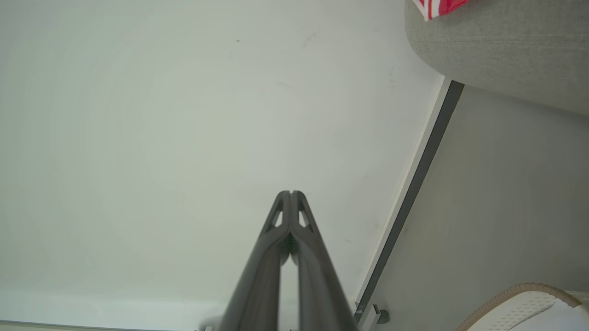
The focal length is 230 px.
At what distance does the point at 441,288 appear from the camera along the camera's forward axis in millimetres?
630

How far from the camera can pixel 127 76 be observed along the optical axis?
51.9cm

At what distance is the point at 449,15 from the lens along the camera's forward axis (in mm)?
218

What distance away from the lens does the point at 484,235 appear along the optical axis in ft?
1.667

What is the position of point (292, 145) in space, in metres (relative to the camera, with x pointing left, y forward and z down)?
(0.004, 0.639, -0.108)

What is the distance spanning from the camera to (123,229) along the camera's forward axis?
73.8 cm

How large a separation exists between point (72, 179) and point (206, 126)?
1.437 feet

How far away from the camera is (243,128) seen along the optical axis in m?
0.605

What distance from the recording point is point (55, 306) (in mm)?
898

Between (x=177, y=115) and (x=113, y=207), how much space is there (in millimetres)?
383

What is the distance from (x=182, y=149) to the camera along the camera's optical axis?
62.1cm

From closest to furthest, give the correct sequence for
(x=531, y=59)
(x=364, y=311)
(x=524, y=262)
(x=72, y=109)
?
(x=531, y=59), (x=524, y=262), (x=72, y=109), (x=364, y=311)

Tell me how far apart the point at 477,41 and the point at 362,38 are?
37.5 cm

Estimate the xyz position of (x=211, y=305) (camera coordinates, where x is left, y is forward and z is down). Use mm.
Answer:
(368, 993, 546)

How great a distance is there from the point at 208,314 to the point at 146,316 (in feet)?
0.902

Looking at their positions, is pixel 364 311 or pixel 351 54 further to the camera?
pixel 364 311

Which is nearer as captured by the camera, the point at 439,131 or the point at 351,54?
the point at 351,54

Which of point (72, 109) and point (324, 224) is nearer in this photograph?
point (72, 109)

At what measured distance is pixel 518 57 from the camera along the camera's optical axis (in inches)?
6.82

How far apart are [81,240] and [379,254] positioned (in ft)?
3.524

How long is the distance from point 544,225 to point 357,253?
0.573 metres

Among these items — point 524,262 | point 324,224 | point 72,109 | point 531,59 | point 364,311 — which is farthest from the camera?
point 364,311

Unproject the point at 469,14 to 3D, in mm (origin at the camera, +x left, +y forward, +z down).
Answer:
(-159, 195, -153)
